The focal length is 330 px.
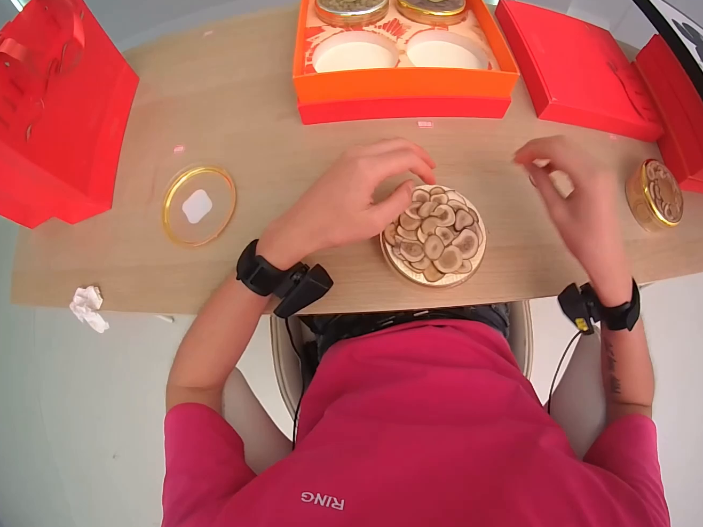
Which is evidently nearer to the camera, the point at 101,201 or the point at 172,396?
the point at 172,396

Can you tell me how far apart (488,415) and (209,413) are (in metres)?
0.300

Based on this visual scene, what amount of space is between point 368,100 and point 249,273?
0.868 feet

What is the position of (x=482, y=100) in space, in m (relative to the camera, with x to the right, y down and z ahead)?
(0.176, -0.222, 0.379)

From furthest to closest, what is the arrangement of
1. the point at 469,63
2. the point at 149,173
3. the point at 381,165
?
the point at 149,173
the point at 469,63
the point at 381,165

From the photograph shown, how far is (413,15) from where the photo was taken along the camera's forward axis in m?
0.396

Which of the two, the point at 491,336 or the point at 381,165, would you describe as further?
the point at 491,336

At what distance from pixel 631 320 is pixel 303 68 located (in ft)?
1.662

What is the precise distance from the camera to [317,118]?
0.408 metres

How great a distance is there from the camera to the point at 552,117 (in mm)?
388

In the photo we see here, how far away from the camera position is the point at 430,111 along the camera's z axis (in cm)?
39.6

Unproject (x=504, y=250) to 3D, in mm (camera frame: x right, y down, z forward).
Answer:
(193, -16, 382)

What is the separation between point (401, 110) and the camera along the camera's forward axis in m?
0.397

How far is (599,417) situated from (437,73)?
1.703 feet

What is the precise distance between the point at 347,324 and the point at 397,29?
1.548 feet

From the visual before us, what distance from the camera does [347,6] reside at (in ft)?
1.268

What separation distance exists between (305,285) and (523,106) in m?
0.429

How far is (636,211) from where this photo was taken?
36.9 centimetres

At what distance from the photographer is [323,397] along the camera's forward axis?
0.389 metres

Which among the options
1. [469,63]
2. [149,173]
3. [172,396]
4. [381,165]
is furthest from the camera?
[149,173]

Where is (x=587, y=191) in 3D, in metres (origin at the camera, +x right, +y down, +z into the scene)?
(0.201, -0.060, 0.222)

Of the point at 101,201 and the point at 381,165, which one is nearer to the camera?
the point at 381,165

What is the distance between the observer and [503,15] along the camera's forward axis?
1.454 feet
